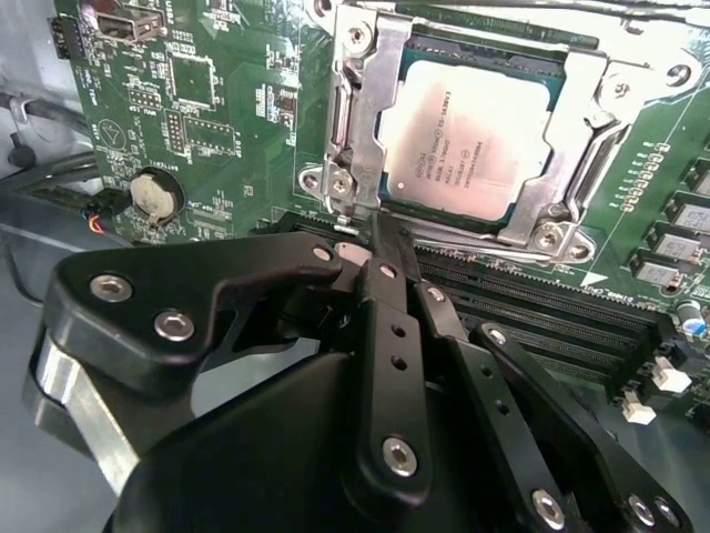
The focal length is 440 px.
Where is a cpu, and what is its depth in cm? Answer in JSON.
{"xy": [472, 138], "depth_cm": 12.6}
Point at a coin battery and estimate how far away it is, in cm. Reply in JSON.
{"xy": [156, 197], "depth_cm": 17.8}
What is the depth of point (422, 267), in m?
0.164
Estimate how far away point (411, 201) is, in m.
0.144
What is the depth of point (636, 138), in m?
0.120
